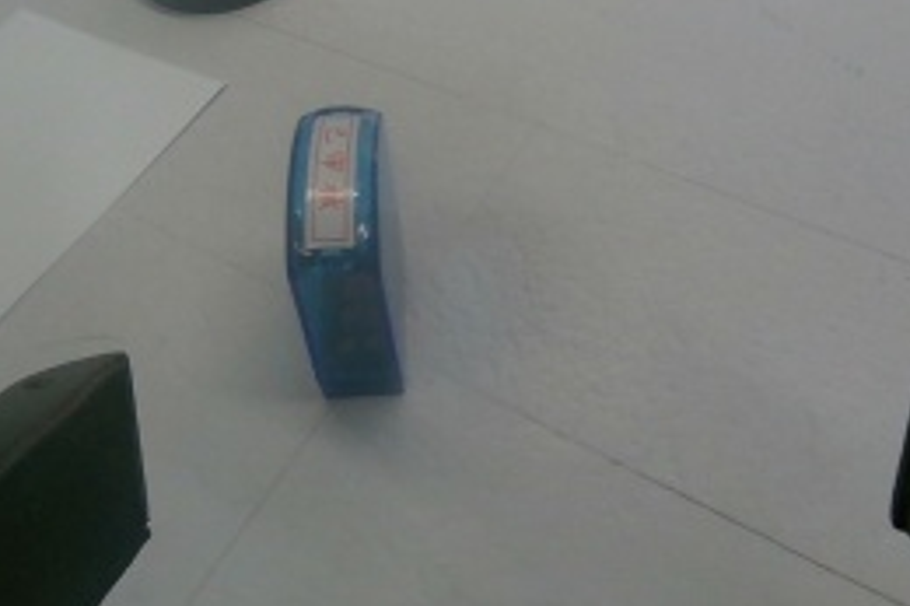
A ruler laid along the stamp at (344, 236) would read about 6.8 centimeters.
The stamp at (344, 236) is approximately 1.8 centimeters in width.
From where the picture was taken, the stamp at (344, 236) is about 15.3 centimeters away.
